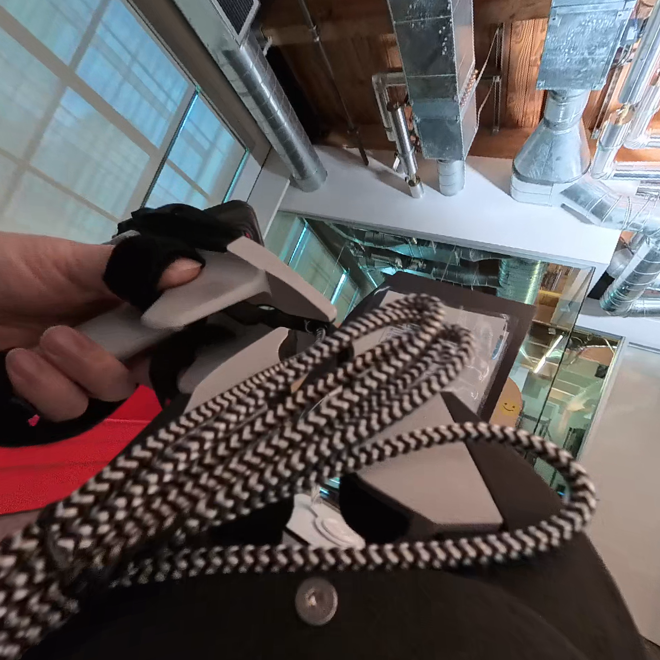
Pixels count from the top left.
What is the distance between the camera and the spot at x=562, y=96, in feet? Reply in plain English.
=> Relative to the camera, the spot at x=562, y=96 sits at a depth of 6.9 feet.
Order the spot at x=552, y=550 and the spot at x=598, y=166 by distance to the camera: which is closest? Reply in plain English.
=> Comparing the spot at x=552, y=550 with the spot at x=598, y=166, the nearer to the camera is the spot at x=552, y=550.
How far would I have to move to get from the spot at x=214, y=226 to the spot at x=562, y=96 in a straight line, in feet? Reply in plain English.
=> In the real scene, the spot at x=214, y=226 and the spot at x=562, y=96 are separated by 8.7 feet, point to point.
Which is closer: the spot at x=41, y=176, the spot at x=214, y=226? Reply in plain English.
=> Comparing the spot at x=41, y=176 with the spot at x=214, y=226, the nearer to the camera is the spot at x=214, y=226.
